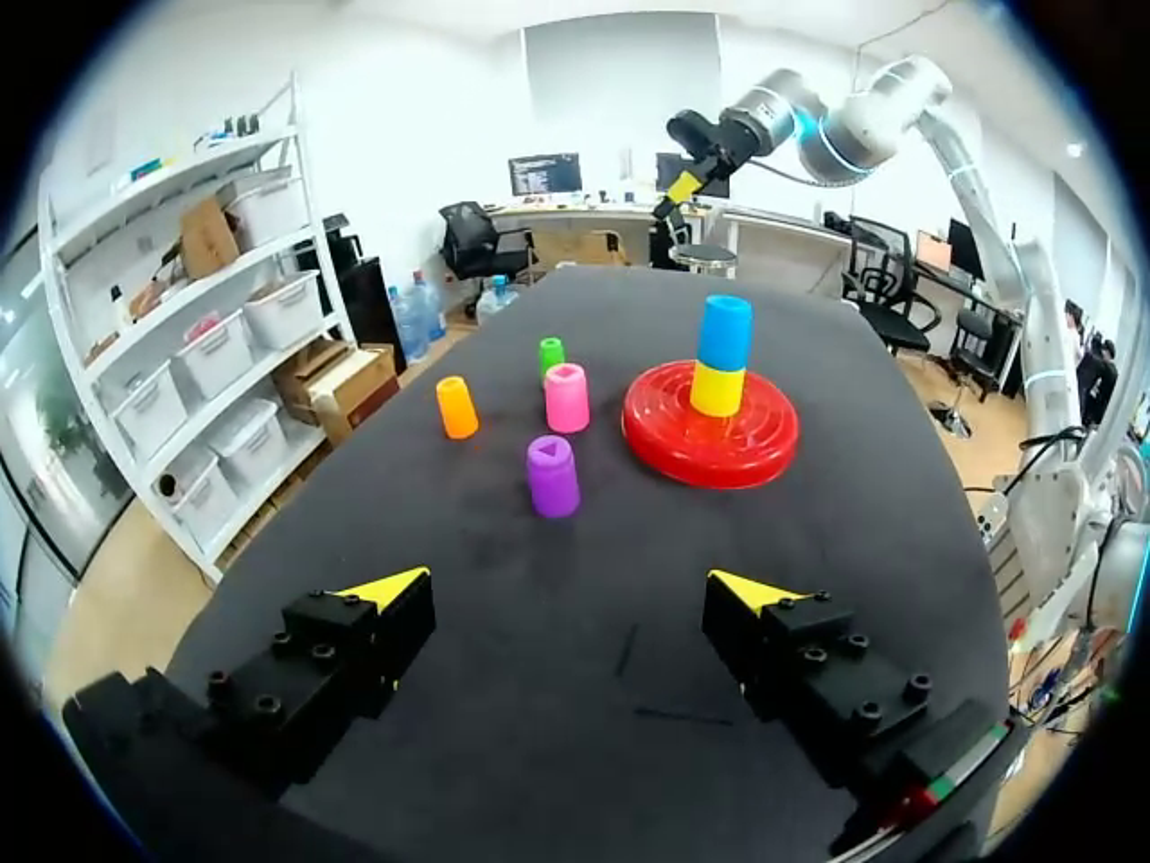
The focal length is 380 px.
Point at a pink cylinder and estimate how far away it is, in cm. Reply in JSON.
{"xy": [565, 382], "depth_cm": 33.3}
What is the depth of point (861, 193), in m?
1.696
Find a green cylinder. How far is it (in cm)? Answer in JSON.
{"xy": [548, 346], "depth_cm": 39.5}
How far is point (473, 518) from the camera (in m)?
0.286
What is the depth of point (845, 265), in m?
1.888
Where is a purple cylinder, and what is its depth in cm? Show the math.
Position in the image: (552, 480)
Opposite edges: (546, 435), (558, 517)
Size in the image = √((558 − 546)² + (517 − 435)²) = 83 px
Actual size ≈ 6.3 cm
Depth = focal length × actual size / size in the image = 380 × 6.3 / 83 = 28.8 cm
